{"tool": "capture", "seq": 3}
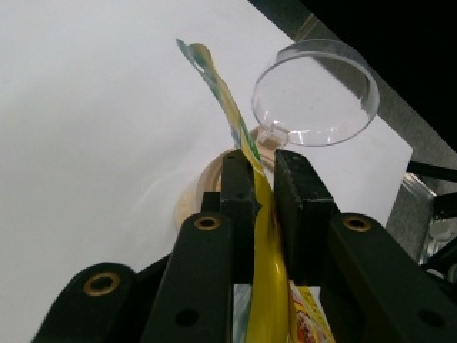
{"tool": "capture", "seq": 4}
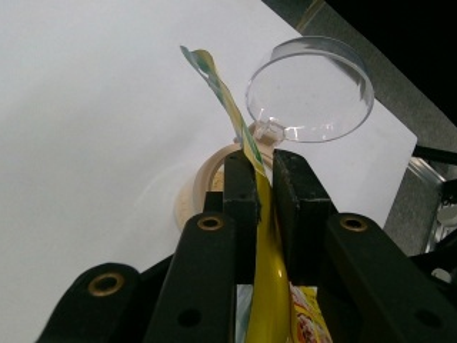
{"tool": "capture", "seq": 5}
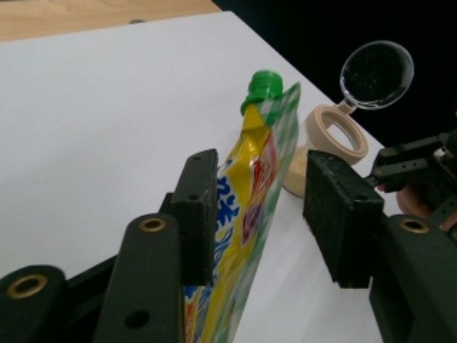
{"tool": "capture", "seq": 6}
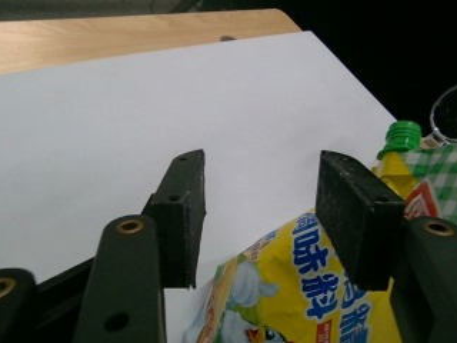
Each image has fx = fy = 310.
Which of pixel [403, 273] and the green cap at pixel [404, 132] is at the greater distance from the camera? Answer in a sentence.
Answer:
Out of pixel [403, 273] and the green cap at pixel [404, 132], the one further from the camera is the green cap at pixel [404, 132].
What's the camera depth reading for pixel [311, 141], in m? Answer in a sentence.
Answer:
Pixel [311, 141] appears at a camera distance of 0.442 m.
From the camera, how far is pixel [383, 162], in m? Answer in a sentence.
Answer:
The distance between the lens and pixel [383, 162] is 0.161 m.
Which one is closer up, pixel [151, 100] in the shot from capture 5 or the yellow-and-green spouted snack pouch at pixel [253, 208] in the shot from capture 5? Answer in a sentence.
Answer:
Between pixel [151, 100] in the shot from capture 5 and the yellow-and-green spouted snack pouch at pixel [253, 208] in the shot from capture 5, the one more in the foreground is the yellow-and-green spouted snack pouch at pixel [253, 208] in the shot from capture 5.
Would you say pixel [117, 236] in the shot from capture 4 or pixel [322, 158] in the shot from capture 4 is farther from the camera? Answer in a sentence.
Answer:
Of pixel [117, 236] in the shot from capture 4 and pixel [322, 158] in the shot from capture 4, the one sitting further away is pixel [322, 158] in the shot from capture 4.
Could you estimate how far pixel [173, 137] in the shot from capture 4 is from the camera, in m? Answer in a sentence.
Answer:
The camera is separated from pixel [173, 137] in the shot from capture 4 by 0.316 m.
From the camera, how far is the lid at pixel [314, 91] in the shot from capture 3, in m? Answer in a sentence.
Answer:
The depth of the lid at pixel [314, 91] in the shot from capture 3 is 0.198 m.
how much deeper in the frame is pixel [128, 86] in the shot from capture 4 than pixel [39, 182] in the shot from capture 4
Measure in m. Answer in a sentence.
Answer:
Along the optical axis, pixel [128, 86] in the shot from capture 4 is offset behind pixel [39, 182] in the shot from capture 4 by 0.048 m.
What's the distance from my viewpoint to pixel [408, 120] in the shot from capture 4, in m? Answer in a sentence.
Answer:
The distance from the camera to pixel [408, 120] in the shot from capture 4 is 1.498 m.
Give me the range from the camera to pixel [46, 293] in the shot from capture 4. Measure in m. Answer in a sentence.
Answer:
The distance between the camera and pixel [46, 293] in the shot from capture 4 comes out to 0.246 m.
